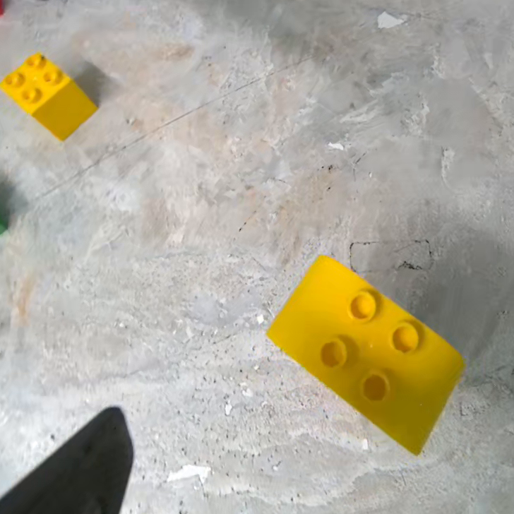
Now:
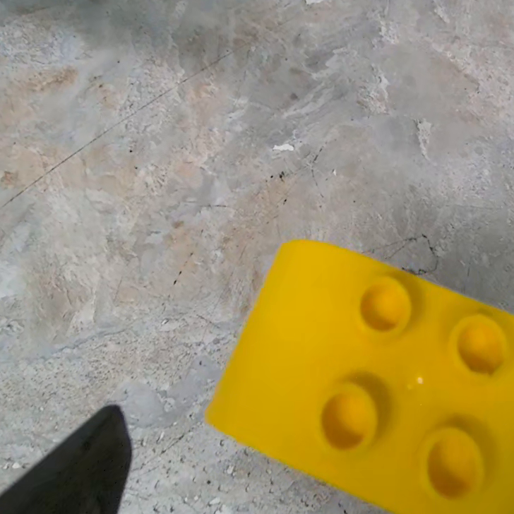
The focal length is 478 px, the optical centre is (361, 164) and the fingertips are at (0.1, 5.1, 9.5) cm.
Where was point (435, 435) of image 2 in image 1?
[372, 372]
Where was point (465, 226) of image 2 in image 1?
[460, 242]
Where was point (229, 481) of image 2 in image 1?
[254, 374]
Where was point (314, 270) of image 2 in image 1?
[329, 278]
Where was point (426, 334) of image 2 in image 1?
[380, 326]
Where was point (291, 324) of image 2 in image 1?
[309, 308]
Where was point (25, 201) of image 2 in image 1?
[146, 144]
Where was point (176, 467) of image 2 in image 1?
[221, 355]
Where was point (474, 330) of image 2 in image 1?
[403, 330]
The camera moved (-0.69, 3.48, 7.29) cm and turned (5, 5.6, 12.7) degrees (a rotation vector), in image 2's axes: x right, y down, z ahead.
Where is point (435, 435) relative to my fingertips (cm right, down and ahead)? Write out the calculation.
In image 1: (372, 372)
Lens distortion: small, but non-square pixels can throw off triangulation
Estimated depth ≈ 7.0 cm
Right of the camera ≈ 1.1 cm
Down from the camera ≈ 3.7 cm
From the fingertips = (right, down, depth) − fingertips = (1.1, 3.7, 7.0) − (0.1, 5.1, 9.5) = (1.0, -1.4, -2.5) cm
Between the fingers? no
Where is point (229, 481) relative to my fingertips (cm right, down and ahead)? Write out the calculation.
In image 1: (254, 374)
Lens distortion: small, but non-square pixels can throw off triangulation
Estimated depth ≈ 19.7 cm
Right of the camera ≈ -5.5 cm
Down from the camera ≈ 12.2 cm
From the fingertips = (right, down, depth) − fingertips = (-5.5, 12.2, 19.7) − (0.1, 5.1, 9.5) = (-5.6, 7.1, 10.2) cm
Between the fingers? no
